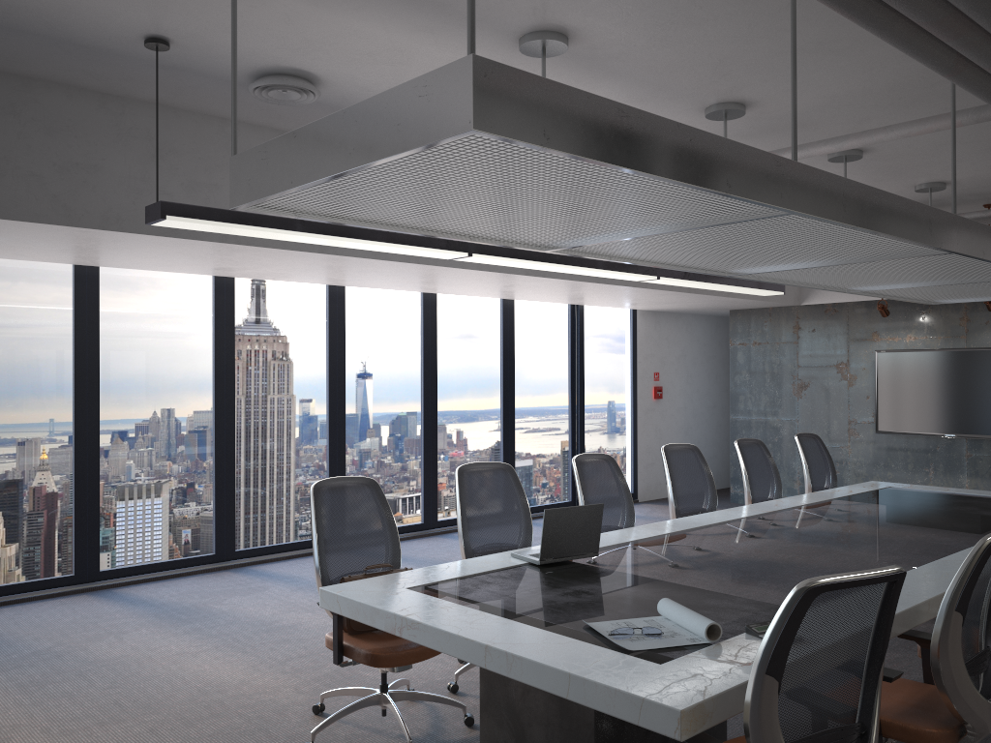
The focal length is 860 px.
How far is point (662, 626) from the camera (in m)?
3.054
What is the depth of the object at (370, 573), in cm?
413.9
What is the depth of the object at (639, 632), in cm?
301.8
